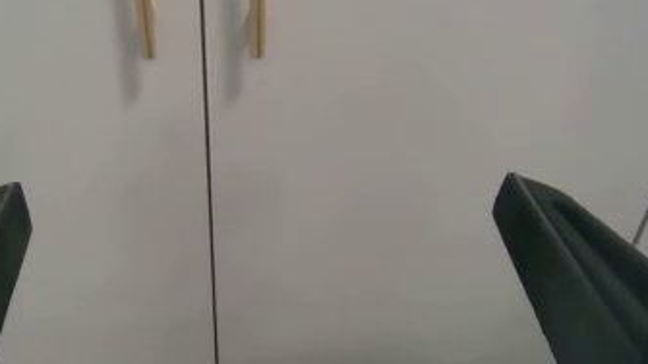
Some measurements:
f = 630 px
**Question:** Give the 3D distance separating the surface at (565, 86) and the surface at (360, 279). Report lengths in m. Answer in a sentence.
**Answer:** The distance of the surface at (565, 86) from the surface at (360, 279) is about 0.244 m.

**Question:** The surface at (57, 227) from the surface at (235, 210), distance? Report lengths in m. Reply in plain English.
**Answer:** Straight-line distance, the surface at (57, 227) to the surface at (235, 210): 0.164 m.

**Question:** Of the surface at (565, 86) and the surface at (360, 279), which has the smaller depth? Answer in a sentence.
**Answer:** Comparing how far the surface at (565, 86) and the surface at (360, 279) are from the camera, the nearer is the surface at (565, 86).

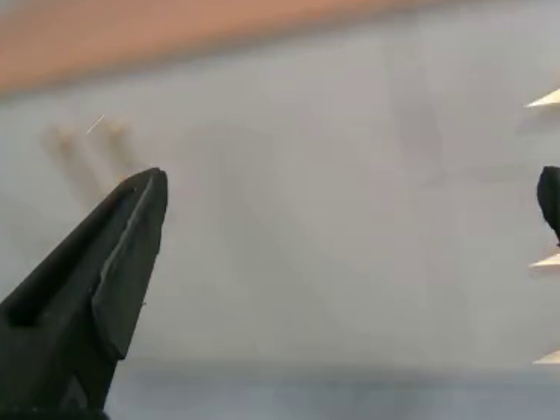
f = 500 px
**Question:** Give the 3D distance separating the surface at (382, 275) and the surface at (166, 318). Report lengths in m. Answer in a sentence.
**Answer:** The distance of the surface at (382, 275) from the surface at (166, 318) is about 0.414 m.

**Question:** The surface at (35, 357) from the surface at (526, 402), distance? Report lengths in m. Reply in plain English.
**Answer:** Straight-line distance, the surface at (35, 357) to the surface at (526, 402): 0.957 m.

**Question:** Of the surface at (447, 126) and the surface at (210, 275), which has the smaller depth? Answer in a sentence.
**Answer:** Comparing how far the surface at (447, 126) and the surface at (210, 275) are from the camera, the nearer is the surface at (447, 126).

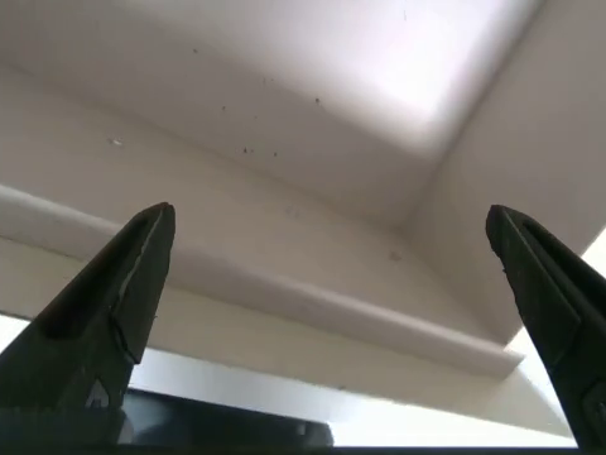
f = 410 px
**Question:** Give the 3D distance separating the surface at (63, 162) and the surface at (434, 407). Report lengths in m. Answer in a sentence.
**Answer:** The distance of the surface at (63, 162) from the surface at (434, 407) is about 0.189 m.

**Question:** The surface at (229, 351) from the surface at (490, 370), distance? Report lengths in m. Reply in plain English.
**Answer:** Straight-line distance, the surface at (229, 351) to the surface at (490, 370): 0.142 m.

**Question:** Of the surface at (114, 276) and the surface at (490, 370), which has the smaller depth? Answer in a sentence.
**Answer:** Comparing how far the surface at (114, 276) and the surface at (490, 370) are from the camera, the nearer is the surface at (114, 276).

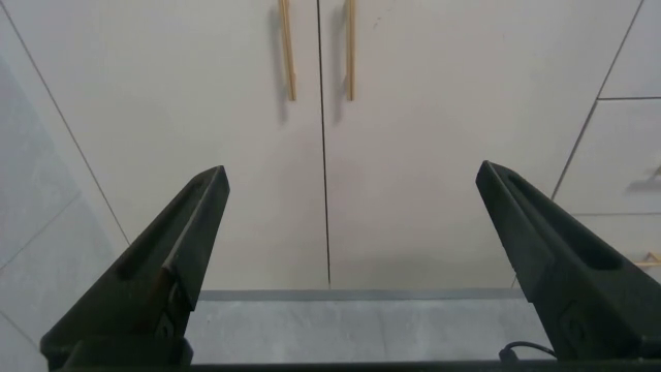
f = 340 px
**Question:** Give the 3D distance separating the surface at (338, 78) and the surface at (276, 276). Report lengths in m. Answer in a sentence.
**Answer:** The distance of the surface at (338, 78) from the surface at (276, 276) is about 0.437 m.

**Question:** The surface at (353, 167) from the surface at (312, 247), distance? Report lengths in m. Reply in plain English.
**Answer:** Straight-line distance, the surface at (353, 167) to the surface at (312, 247): 0.200 m.

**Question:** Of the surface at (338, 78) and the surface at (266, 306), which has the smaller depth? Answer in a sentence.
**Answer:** Comparing how far the surface at (338, 78) and the surface at (266, 306) are from the camera, the nearer is the surface at (338, 78).

